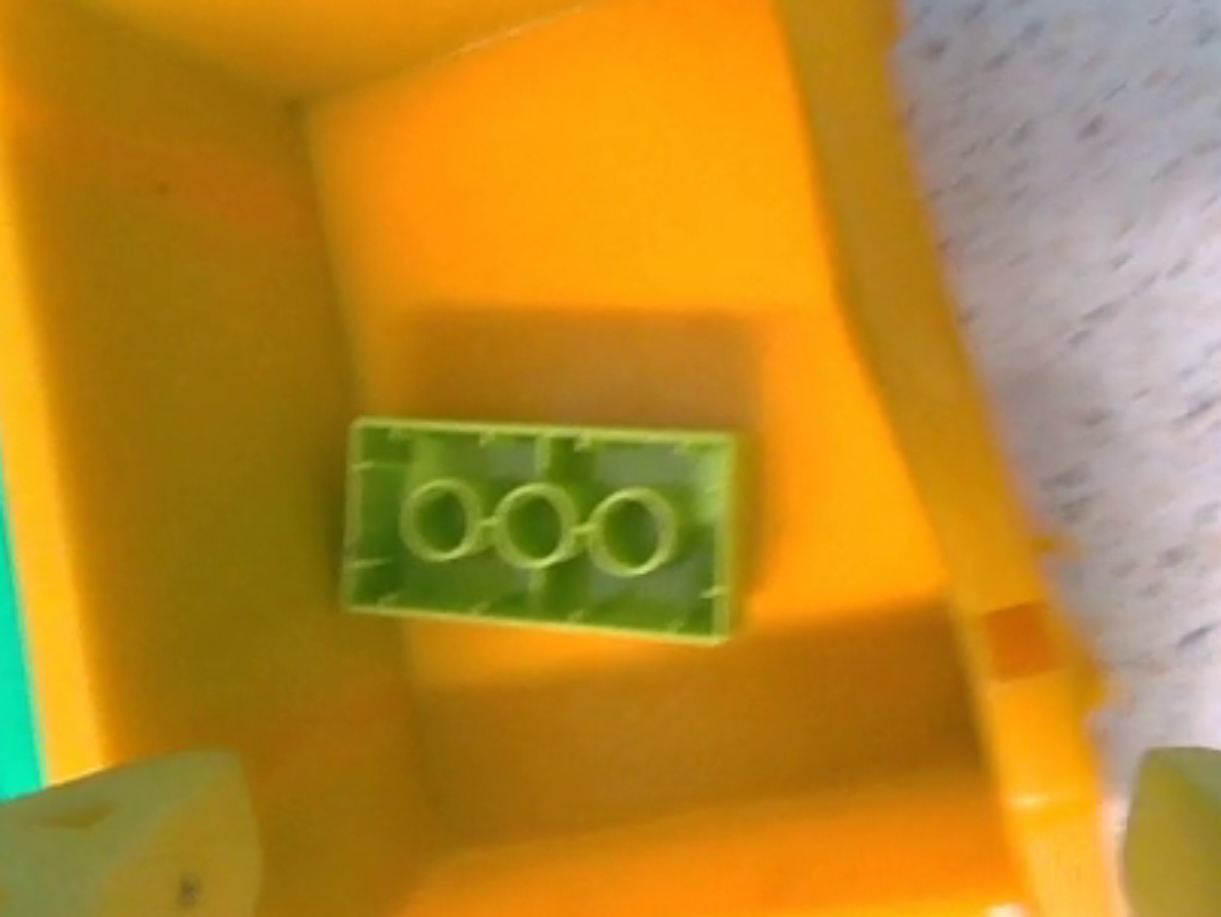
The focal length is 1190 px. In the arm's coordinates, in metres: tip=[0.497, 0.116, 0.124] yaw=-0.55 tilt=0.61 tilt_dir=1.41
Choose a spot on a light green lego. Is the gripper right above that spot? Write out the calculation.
Light green lego: at (539, 526)
Where the gripper would land: (851, 638)
Error right in the image ≈ -0.048 m
Error up in the image ≈ 0.020 m
Image right, in the arm's axes = (cos(yaw), sin(yaw)) = (cos(-0.55), sin(-0.55)) = (0.853, -0.523)
Image up, in the arm's axes = (-sin(yaw), cos(yaw)) = (0.523, 0.853)
Move = error right * image right + error up * image up = -0.048 * (0.853, -0.523) + 0.020 * (0.523, 0.853) = (-0.030, 0.042) m
Goal = tip + move = (0.497, 0.116) + (-0.030, 0.042) = (0.467, 0.158) m
Length of the move = sqrt((-0.030)^2 + 0.042^2) = 0.052 m
Lined up (within 0.02 m)? 0.052 >= 0.02, so no
